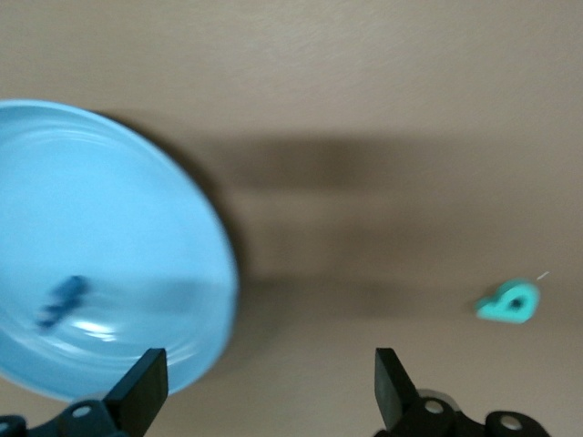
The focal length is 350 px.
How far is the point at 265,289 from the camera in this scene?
22.7 centimetres

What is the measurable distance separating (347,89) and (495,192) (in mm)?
102

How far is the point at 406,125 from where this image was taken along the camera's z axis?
190 mm

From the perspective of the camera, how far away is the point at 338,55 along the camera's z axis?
18.1 cm

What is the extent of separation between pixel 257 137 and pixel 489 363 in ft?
0.703

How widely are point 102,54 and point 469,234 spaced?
0.229m

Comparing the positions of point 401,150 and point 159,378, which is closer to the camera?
point 159,378

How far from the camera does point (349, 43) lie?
0.178 m

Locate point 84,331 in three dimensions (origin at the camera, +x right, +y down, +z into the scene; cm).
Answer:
(-14.2, 7.4, 23.7)

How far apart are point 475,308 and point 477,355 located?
0.123 feet

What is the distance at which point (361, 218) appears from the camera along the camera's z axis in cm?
20.9

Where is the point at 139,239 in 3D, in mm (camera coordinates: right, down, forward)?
(-93, 10, 212)

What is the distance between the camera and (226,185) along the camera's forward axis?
0.205 meters

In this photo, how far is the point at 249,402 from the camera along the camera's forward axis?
10.22 inches

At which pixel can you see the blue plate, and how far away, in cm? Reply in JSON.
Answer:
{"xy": [91, 247], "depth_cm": 21.7}

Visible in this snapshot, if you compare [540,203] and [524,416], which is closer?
[524,416]

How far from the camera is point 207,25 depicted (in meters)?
0.179

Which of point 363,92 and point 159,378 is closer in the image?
point 159,378
